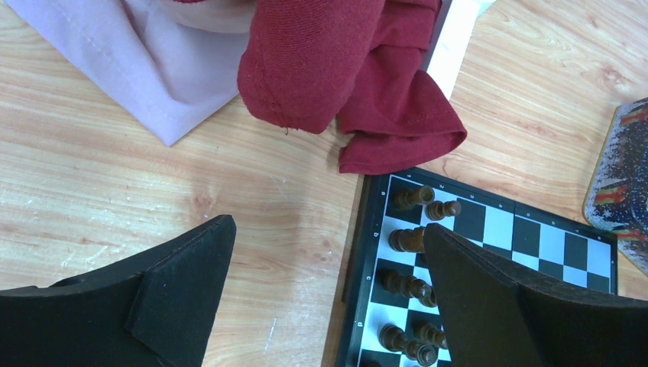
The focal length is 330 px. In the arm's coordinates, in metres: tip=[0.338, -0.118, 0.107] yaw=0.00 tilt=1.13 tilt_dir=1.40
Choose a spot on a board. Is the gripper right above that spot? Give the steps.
Board: at (565, 248)
Where the gripper would land: (284, 240)
Offset right in the picture ≈ 0.263 m
Offset up in the picture ≈ 0.002 m
Picture right, in the arm's axes = (cos(yaw), sin(yaw)) = (cos(0.00), sin(0.00)) = (1.000, 0.000)
Picture up, in the arm's axes = (-sin(yaw), cos(yaw)) = (0.000, 1.000)
Move = offset right × picture right + offset up × picture up = 0.263 × (1.000, 0.000) + 0.002 × (0.000, 1.000) = (0.263, 0.002) m
Target = tip + move = (0.338, -0.118) + (0.263, 0.002) = (0.601, -0.116) m
Length of the move = √(0.263² + 0.002²) = 0.263 m
Lined up (within 0.02 m)? 0.263 ≥ 0.02, so no
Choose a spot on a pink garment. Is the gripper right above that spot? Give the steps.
Pink garment: at (160, 64)
Where the gripper would land: (284, 240)
Offset right in the picture ≈ -0.091 m
Offset up in the picture ≈ 0.106 m
Picture right, in the arm's axes = (cos(yaw), sin(yaw)) = (cos(0.00), sin(0.00)) = (1.000, 0.000)
Picture up, in the arm's axes = (-sin(yaw), cos(yaw)) = (0.000, 1.000)
Move = offset right × picture right + offset up × picture up = -0.091 × (1.000, 0.000) + 0.106 × (0.000, 1.000) = (-0.091, 0.106) m
Target = tip + move = (0.338, -0.118) + (-0.091, 0.106) = (0.247, -0.012) m
Length of the move = √((-0.091)² + 0.106²) = 0.140 m
Lined up (within 0.02 m)? 0.140 ≥ 0.02, so no
